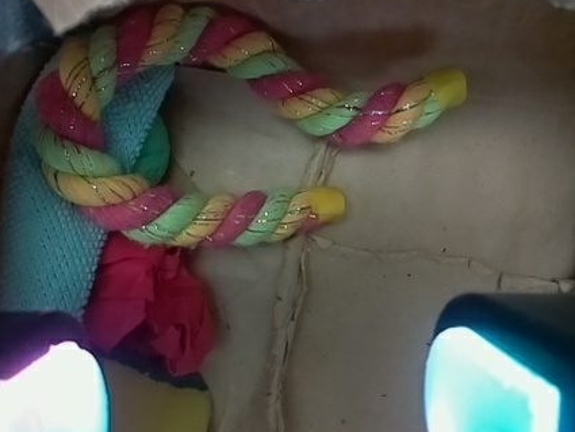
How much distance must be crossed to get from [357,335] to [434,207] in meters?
0.062

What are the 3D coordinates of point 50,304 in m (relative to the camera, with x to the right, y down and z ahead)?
(-0.069, 0.026, 0.126)

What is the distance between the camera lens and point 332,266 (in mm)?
197

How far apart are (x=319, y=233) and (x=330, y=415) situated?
0.076 m

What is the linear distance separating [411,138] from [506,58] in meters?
0.046

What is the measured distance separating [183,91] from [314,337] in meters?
0.118

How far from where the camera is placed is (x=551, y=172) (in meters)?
0.183

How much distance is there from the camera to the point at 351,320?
0.195 m

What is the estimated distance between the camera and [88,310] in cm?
14.3

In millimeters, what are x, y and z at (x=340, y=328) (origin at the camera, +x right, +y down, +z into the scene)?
(22, 48, 195)

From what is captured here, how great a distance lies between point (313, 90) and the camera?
16.3 centimetres

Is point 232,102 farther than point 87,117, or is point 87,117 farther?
point 232,102

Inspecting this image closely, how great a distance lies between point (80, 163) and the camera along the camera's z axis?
0.422ft

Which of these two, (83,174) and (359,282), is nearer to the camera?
(83,174)

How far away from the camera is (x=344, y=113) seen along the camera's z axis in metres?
0.162

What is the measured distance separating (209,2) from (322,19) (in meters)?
0.043

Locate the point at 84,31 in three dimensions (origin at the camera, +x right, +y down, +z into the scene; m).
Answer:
(-0.067, -0.061, 0.138)

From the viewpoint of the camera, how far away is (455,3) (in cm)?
15.5

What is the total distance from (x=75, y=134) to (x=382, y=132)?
10.5cm

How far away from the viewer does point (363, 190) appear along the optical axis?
193 mm
